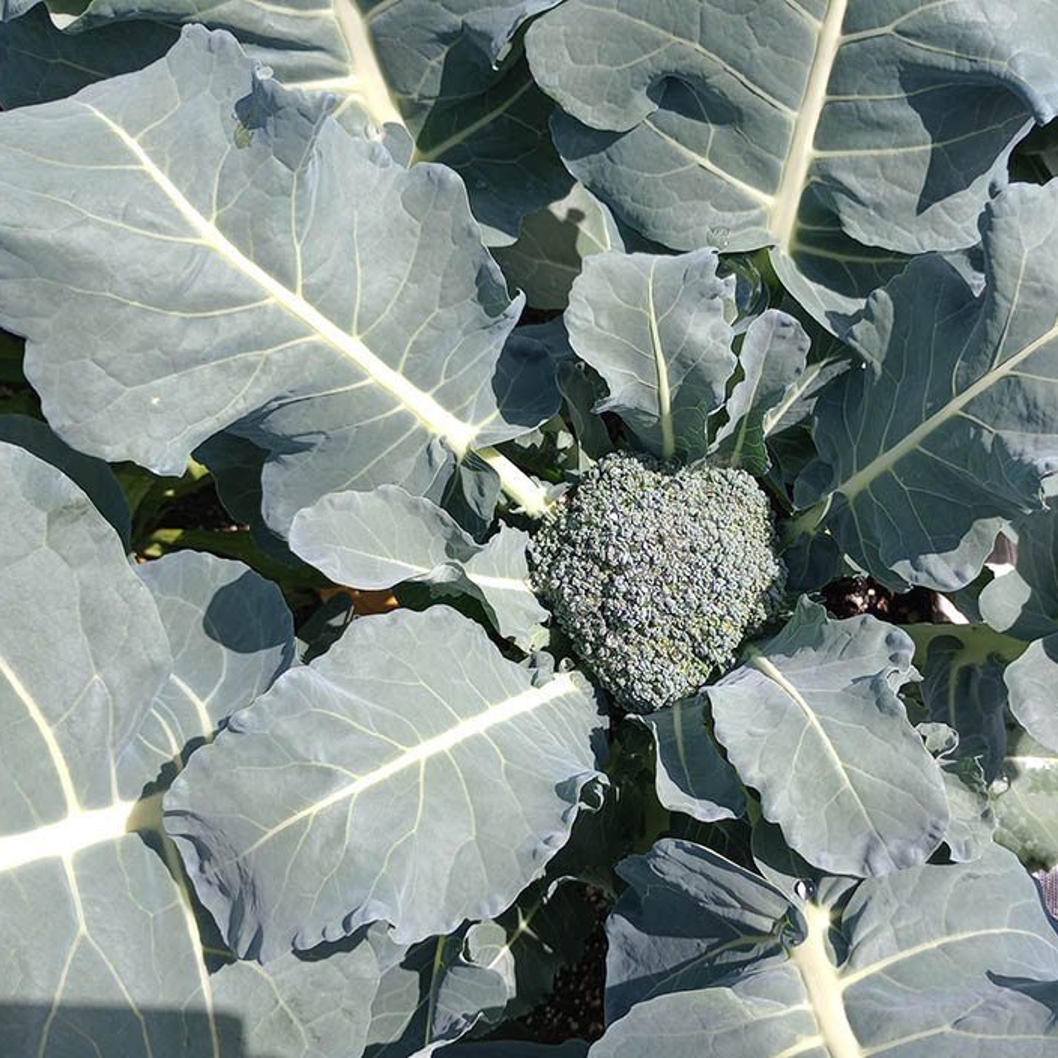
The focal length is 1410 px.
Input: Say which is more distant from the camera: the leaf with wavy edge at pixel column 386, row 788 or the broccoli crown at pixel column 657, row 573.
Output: broccoli crown
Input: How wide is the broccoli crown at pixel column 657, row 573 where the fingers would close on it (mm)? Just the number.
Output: 101
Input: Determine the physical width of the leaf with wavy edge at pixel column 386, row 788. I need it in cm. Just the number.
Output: 11.3
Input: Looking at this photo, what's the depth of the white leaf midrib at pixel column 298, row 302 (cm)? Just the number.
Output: 55.4
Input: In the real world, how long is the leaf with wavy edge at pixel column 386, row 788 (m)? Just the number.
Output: 0.163
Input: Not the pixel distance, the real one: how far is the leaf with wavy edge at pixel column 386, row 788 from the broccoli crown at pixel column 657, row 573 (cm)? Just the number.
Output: 15.6
